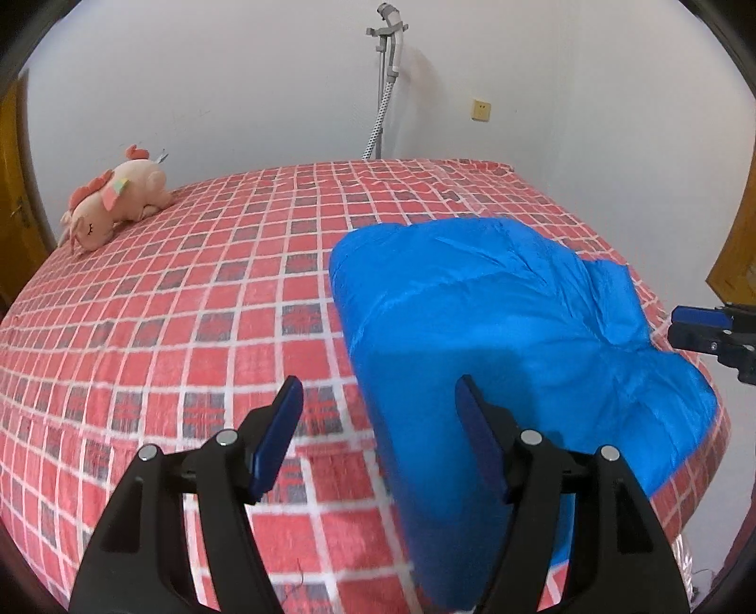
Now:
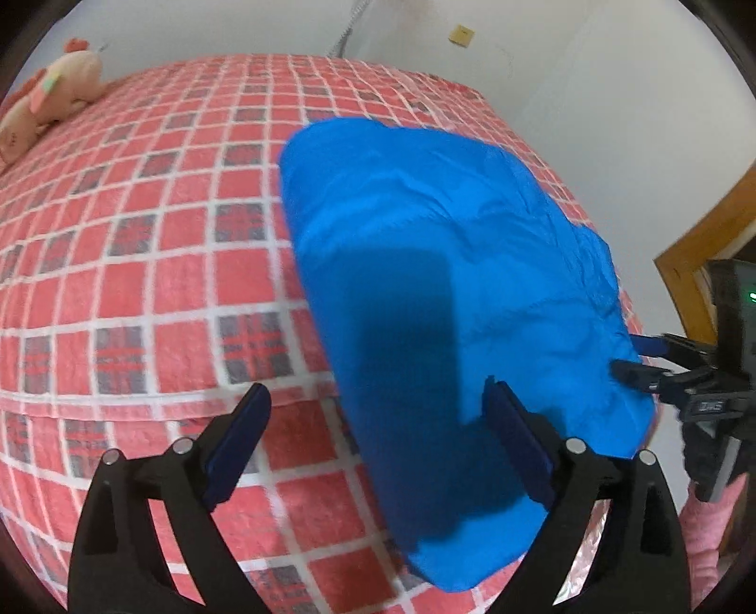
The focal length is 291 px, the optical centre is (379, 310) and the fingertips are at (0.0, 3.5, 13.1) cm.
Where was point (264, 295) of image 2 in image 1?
[321, 374]
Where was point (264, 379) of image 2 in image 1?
[319, 435]
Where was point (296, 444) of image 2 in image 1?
[341, 486]
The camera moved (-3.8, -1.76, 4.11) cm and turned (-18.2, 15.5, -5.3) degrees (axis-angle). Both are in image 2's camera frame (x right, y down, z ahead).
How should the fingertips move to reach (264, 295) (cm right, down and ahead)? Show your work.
Match in image 1: (321, 374)
Lens distortion: too large to triangulate
Estimated depth ≈ 18.0 cm
Right of the camera ≈ -7.6 cm
Down from the camera ≈ -0.9 cm
From the fingertips = (right, down, depth) − fingertips = (-7.6, -0.9, 18.0) − (0.0, 3.5, 13.1) = (-7.6, -4.4, 4.9) cm
Between the fingers? no
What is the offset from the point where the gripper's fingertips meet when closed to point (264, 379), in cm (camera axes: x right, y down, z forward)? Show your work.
Match in image 1: (319, 435)
Lens distortion: too large to triangulate
Estimated depth ≈ 15.6 cm
Right of the camera ≈ -6.7 cm
Down from the camera ≈ 4.0 cm
From the fingertips = (right, down, depth) − fingertips = (-6.7, 4.0, 15.6) − (0.0, 3.5, 13.1) = (-6.7, 0.5, 2.5) cm
Between the fingers? no
